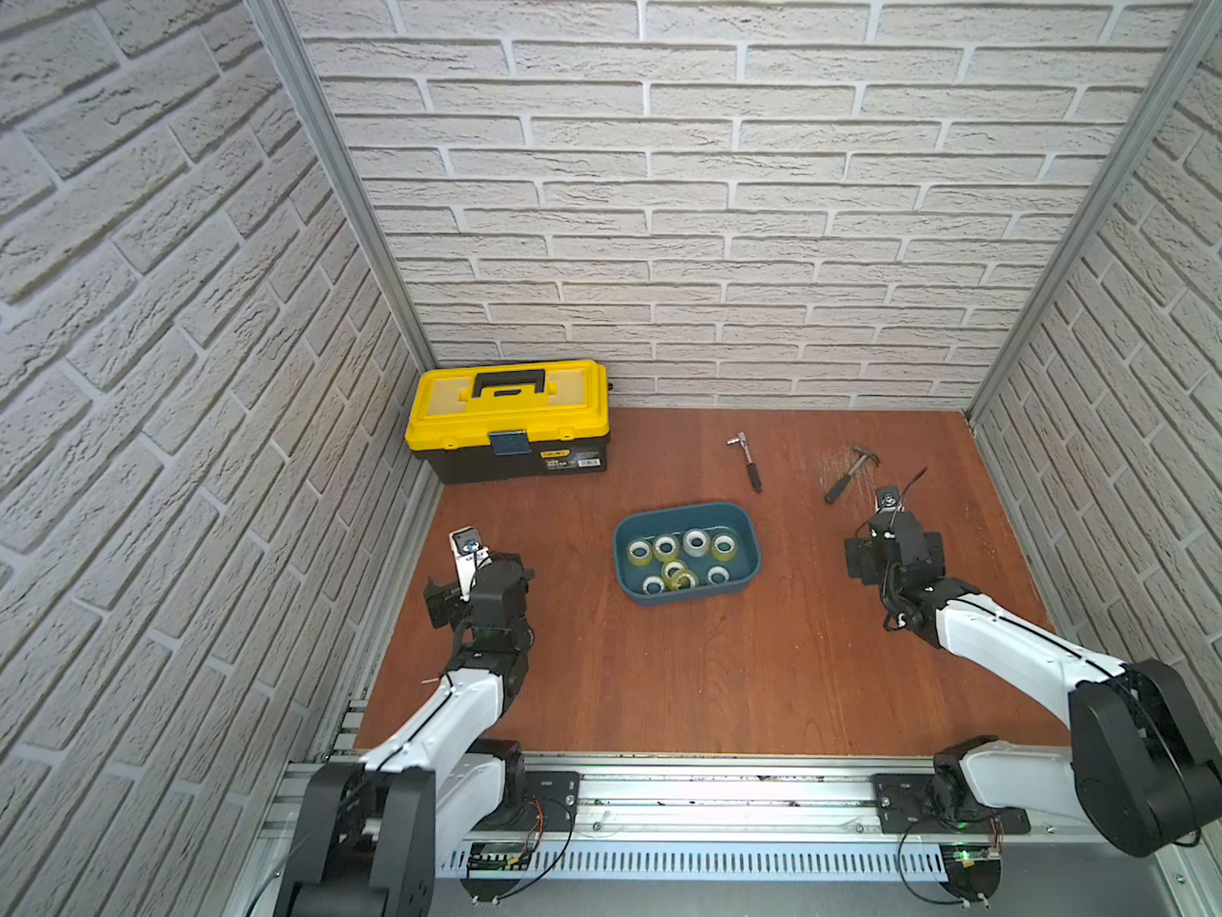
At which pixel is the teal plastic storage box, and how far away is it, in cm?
(667, 555), 97.8 cm
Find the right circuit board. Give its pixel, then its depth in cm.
(971, 870), 72.0 cm
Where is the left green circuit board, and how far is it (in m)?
(480, 857), 0.737 m
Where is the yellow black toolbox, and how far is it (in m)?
(475, 422), 0.988 m
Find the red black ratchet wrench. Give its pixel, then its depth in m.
(754, 475), 1.110 m
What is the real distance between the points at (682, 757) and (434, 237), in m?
0.95
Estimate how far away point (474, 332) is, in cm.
111.8
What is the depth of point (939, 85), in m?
0.78
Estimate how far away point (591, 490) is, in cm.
109.5
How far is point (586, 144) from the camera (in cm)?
84.2
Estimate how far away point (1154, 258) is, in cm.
79.8
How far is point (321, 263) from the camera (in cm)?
83.1
